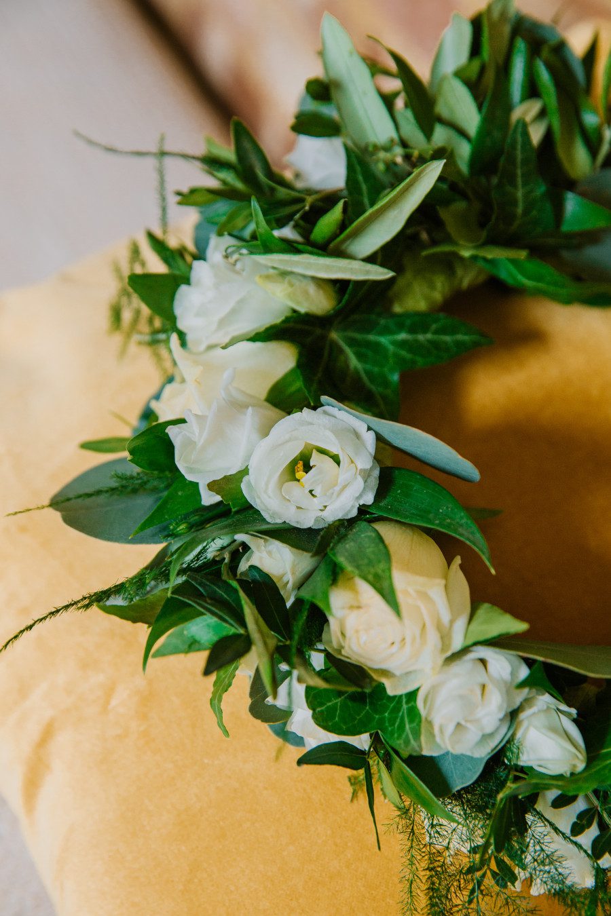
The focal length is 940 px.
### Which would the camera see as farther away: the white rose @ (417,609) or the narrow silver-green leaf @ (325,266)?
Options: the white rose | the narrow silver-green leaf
the narrow silver-green leaf

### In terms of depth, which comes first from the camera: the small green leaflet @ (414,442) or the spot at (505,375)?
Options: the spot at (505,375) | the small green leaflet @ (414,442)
the small green leaflet @ (414,442)

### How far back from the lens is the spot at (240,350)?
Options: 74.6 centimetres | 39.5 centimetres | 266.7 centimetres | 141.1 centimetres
39.5 centimetres

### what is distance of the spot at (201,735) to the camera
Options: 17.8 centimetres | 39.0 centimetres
39.0 centimetres

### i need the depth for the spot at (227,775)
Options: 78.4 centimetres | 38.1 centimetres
38.1 centimetres

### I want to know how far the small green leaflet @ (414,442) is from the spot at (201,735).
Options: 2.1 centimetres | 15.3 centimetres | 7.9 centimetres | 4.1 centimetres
15.3 centimetres

